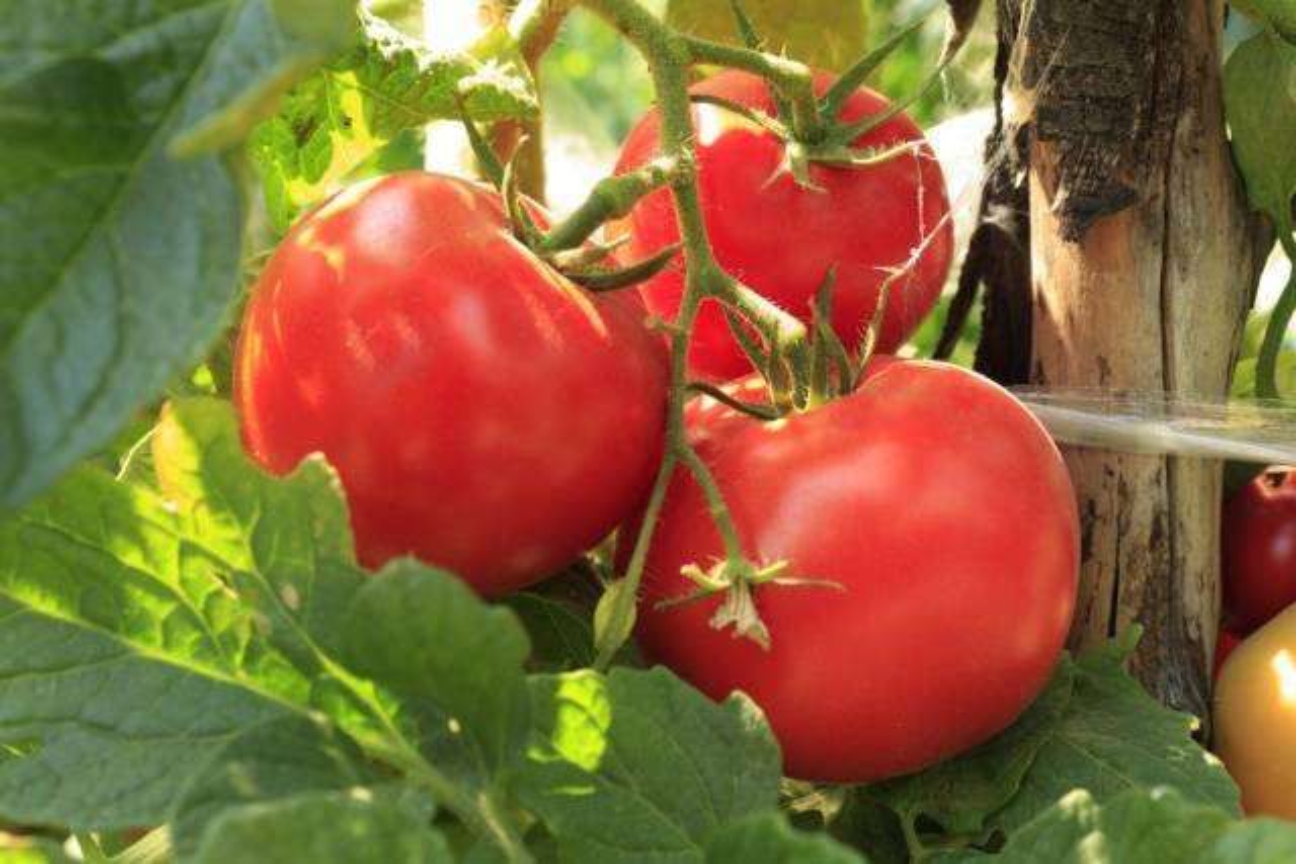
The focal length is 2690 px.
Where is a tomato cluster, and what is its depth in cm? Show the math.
Pixel: (582, 413)
Edge pixels: (266, 268), (1074, 595)
Size in pixels = √((1074 - 266)² + (595 - 268)²) = 872 px
Actual size ≈ 14.8 cm
Distance = focal length · actual size / size in pixels = 2690 · 14.8 / 872 = 45.7 cm
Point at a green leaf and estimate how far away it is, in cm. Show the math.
Pixel: (379, 108)
Edge pixels: (256, 160), (515, 49)
Size in pixels = √((515 - 256)² + (160 - 49)²) = 282 px
Actual size ≈ 5.4 cm
Distance = focal length · actual size / size in pixels = 2690 · 5.4 / 282 = 51.5 cm
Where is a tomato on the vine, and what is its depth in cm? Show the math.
Pixel: (894, 559)
Edge pixels: (655, 660), (1068, 478)
Size in pixels = √((1068 - 655)² + (660 - 478)²) = 451 px
Actual size ≈ 7.7 cm
Distance = focal length · actual size / size in pixels = 2690 · 7.7 / 451 = 45.9 cm
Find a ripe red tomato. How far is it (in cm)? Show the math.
Pixel: (450, 383)
Edge pixels: (276, 253), (628, 508)
Size in pixels = √((628 - 276)² + (508 - 253)²) = 435 px
Actual size ≈ 7.2 cm
Distance = focal length · actual size / size in pixels = 2690 · 7.2 / 435 = 44.5 cm
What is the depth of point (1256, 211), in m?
0.545
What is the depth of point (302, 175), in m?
0.538
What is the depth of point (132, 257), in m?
0.358
